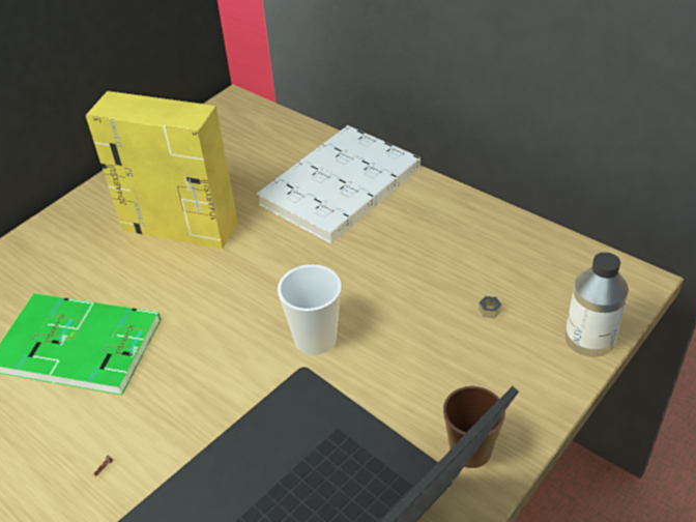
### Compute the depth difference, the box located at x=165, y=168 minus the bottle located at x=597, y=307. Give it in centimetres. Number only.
15.2

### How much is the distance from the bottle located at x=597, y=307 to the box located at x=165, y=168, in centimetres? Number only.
58.3

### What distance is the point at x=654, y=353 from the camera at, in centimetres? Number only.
142.2

